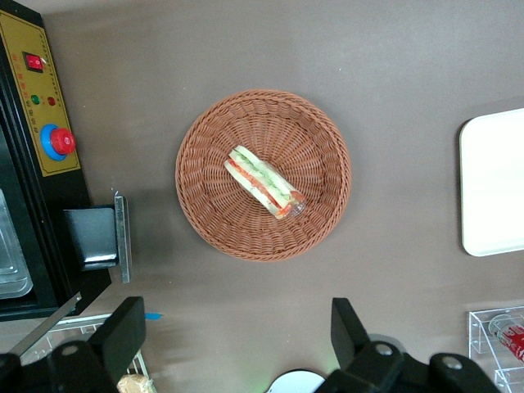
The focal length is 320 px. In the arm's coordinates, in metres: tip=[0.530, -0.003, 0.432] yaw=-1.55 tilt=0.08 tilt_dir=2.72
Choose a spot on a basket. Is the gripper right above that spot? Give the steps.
Basket: pixel (290, 134)
Where the gripper would land: (262, 183)
Error right in the picture ~ 0.044 m
Error up in the picture ~ 0.069 m
Picture right, in the arm's axes = (cos(yaw), sin(yaw)) = (cos(-1.55), sin(-1.55)) = (0.021, -1.000)
Picture up, in the arm's axes = (-sin(yaw), cos(yaw)) = (1.000, 0.021)
Move = error right * picture right + error up * picture up = 0.044 * (0.021, -1.000) + 0.069 * (1.000, 0.021) = (0.070, -0.043) m
New position = tip + move = (0.530, -0.003) + (0.070, -0.043) = (0.600, -0.046) m
Distance to move = sqrt(0.070**2 + (-0.043)**2) = 0.082 m
Lined up (within 0.02 m)? 0.082 >= 0.02, so no
